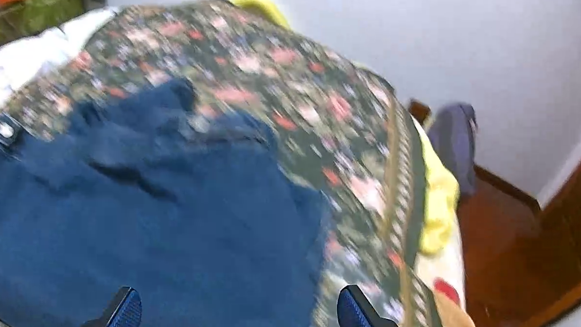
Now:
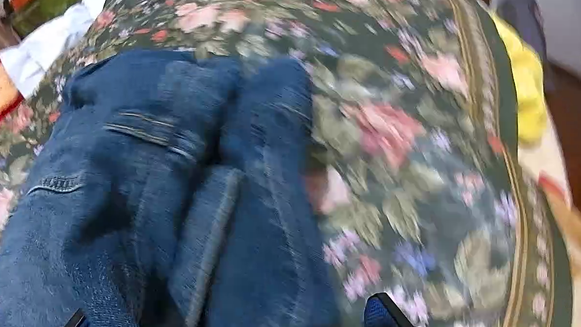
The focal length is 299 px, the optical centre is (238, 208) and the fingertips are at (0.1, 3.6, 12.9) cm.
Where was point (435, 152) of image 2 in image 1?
[346, 264]
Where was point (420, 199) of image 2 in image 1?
[328, 297]
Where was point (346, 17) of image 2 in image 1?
[297, 136]
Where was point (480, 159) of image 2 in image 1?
[379, 272]
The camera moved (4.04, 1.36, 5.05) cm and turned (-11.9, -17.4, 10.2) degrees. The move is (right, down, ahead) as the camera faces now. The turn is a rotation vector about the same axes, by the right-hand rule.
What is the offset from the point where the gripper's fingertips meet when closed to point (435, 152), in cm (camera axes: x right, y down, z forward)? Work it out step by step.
In image 1: (346, 264)
Lens distortion: too large to triangulate
Depth by eye ~ 15.8 cm
Right of the camera ~ 12.6 cm
Down from the camera ~ -3.6 cm
From the fingertips = (right, down, depth) - fingertips = (12.6, -3.6, 15.8) - (0.1, 3.6, 12.9) = (12.5, -7.2, 2.9) cm
Is that point where the fingertips would close? no
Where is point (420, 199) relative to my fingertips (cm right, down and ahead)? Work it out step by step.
In image 1: (328, 297)
Lens distortion: too large to triangulate
Depth by eye ~ 15.7 cm
Right of the camera ~ 11.0 cm
Down from the camera ~ -0.5 cm
From the fingertips = (right, down, depth) - fingertips = (11.0, -0.5, 15.7) - (0.1, 3.6, 12.9) = (10.9, -4.1, 2.8) cm
Is that point where the fingertips would close? no
